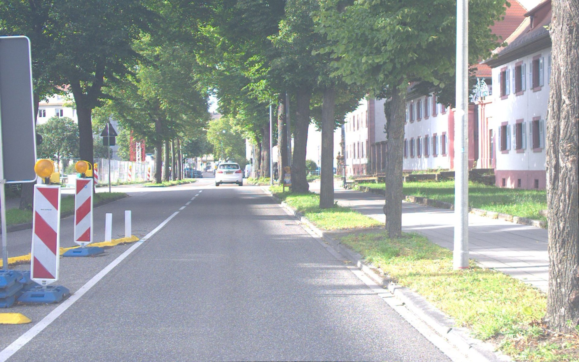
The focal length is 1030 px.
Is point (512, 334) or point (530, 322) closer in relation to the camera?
point (512, 334)

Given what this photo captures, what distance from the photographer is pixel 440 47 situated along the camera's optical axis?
57.5ft

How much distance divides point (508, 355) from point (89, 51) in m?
22.8

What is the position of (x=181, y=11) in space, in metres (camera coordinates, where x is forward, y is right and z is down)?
(45.76, -4.69, -7.28)

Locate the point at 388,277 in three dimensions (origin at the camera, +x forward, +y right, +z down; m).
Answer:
(13.22, 1.29, 1.27)

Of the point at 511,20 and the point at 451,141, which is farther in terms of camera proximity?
the point at 451,141

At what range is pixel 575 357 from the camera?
7.31 metres

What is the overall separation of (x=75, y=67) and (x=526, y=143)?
106ft

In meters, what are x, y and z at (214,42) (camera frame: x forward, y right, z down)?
(45.03, -3.18, -5.85)

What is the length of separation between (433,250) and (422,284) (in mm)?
3853

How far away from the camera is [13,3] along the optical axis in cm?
2762

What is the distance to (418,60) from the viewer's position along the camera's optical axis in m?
16.7

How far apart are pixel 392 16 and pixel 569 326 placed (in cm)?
993

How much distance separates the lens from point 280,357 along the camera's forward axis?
8.09 metres

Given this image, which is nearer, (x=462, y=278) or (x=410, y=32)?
(x=462, y=278)

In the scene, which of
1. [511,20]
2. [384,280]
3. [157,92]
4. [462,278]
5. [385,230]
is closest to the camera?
[462,278]

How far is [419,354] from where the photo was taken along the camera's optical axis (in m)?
8.22

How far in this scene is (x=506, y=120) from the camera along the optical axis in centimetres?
5840

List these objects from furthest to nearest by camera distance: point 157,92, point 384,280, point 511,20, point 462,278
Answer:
point 157,92 → point 511,20 → point 384,280 → point 462,278

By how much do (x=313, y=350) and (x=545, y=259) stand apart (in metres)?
6.75

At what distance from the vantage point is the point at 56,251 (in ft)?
37.4

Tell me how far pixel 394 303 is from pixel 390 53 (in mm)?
6526

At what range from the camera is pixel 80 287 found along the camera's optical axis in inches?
487
